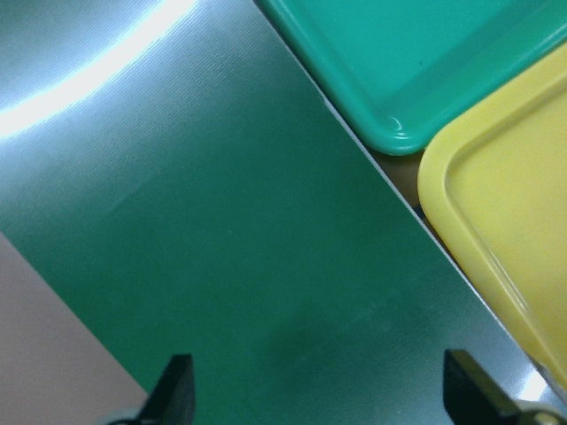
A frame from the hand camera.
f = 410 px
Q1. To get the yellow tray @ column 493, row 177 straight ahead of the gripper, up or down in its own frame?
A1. Up.

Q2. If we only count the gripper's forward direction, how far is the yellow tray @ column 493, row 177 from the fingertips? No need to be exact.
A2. 0.09m.

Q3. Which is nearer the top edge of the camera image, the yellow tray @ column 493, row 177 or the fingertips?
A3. The yellow tray @ column 493, row 177.

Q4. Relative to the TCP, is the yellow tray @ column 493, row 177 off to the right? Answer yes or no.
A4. Yes.

